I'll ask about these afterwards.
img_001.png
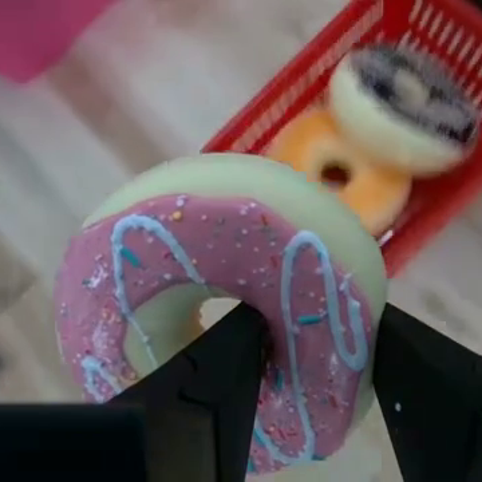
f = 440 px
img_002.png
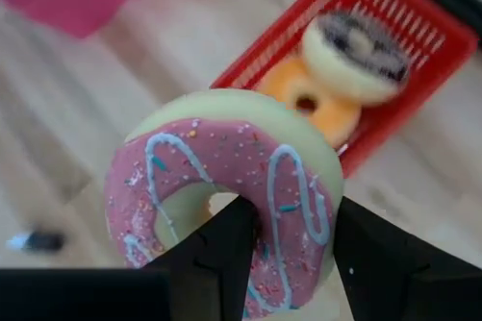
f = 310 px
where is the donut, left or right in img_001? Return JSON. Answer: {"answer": "right"}
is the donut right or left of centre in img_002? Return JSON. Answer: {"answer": "right"}
